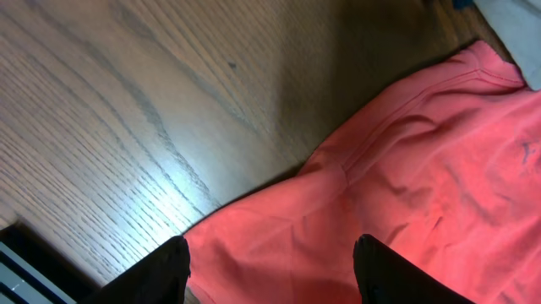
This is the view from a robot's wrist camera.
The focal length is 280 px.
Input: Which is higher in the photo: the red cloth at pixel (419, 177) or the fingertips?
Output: the red cloth at pixel (419, 177)
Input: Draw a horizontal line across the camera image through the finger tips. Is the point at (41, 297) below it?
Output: yes
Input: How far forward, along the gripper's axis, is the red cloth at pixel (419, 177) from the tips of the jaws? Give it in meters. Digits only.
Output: 0.150
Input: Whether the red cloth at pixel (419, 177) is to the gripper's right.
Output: yes
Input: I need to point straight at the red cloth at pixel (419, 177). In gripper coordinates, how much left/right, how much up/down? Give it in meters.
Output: right: 0.139, down: 0.062
